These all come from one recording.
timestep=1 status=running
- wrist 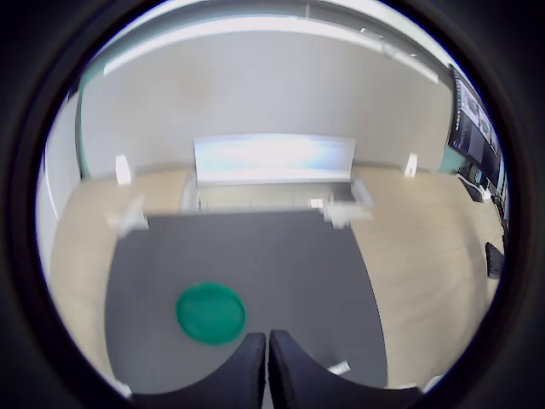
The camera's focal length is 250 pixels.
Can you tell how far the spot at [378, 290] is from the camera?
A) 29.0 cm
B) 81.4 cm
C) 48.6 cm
A) 29.0 cm

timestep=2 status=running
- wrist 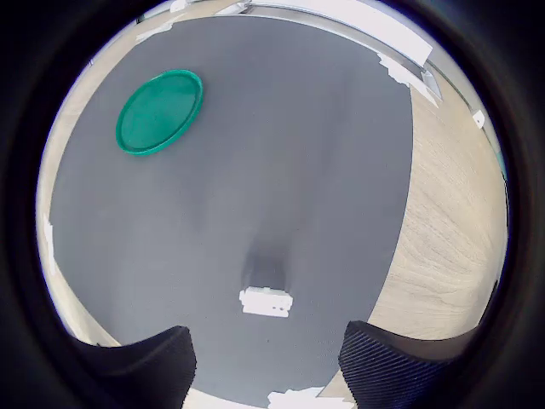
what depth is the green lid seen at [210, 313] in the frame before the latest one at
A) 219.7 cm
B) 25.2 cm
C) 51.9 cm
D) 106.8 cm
B) 25.2 cm

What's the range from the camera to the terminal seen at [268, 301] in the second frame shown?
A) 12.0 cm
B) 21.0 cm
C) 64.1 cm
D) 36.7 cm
A) 12.0 cm

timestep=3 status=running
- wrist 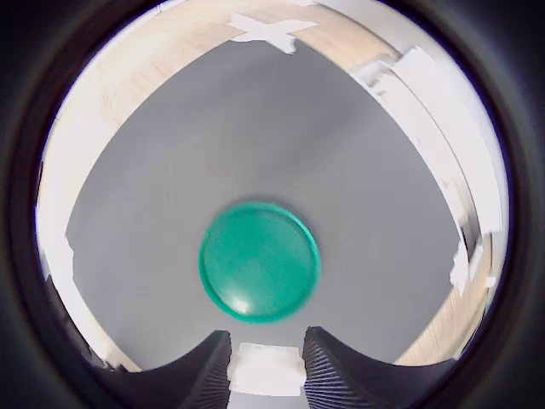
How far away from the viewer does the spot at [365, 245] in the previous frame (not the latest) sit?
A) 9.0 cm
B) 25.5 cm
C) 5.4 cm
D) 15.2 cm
D) 15.2 cm

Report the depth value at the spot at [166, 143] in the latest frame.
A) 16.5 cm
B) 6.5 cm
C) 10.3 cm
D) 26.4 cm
A) 16.5 cm

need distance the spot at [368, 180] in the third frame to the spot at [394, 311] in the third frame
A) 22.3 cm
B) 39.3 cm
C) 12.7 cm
C) 12.7 cm

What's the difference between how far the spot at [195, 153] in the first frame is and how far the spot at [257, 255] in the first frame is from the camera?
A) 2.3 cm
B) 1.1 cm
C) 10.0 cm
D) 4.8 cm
C) 10.0 cm

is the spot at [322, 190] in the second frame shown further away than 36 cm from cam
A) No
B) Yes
A) No

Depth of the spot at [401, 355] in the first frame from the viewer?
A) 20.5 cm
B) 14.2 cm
A) 20.5 cm

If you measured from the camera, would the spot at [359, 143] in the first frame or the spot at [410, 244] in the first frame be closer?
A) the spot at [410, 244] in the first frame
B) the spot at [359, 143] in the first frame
A) the spot at [410, 244] in the first frame

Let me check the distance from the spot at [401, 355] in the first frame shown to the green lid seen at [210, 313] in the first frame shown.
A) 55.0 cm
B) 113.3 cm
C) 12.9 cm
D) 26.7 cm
D) 26.7 cm

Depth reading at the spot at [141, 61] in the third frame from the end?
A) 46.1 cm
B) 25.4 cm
B) 25.4 cm

